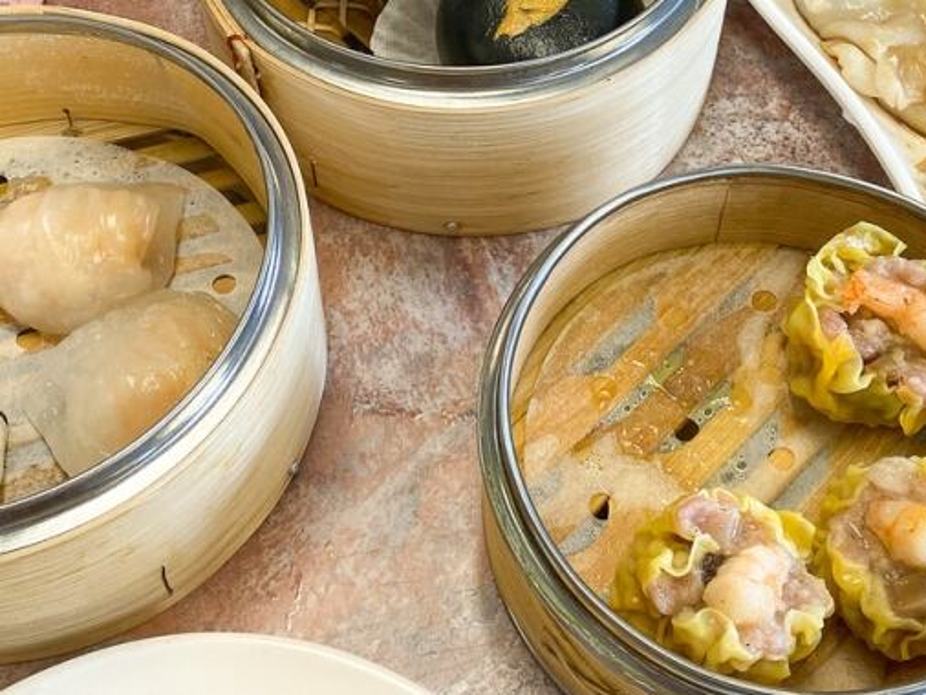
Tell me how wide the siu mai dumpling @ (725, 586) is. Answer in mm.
48 mm
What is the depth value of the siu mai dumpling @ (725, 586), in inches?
16.4 in
